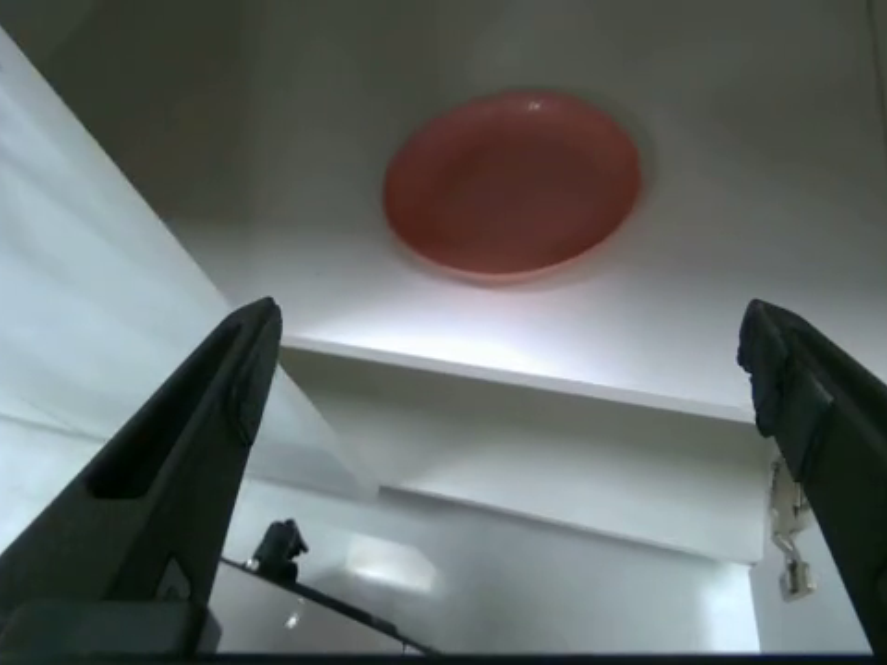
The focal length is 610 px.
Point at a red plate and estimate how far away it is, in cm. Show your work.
Location: (512, 181)
Endpoints: (387, 214), (638, 152)
Size in the image = √((638 - 387)² + (214 - 152)²) = 259 px
Physical size ≈ 15.7 cm
Depth = focal length · physical size / size in the image = 610 · 15.7 / 259 = 37.0 cm
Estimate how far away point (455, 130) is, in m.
0.407
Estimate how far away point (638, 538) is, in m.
0.540
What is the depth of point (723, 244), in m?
0.336
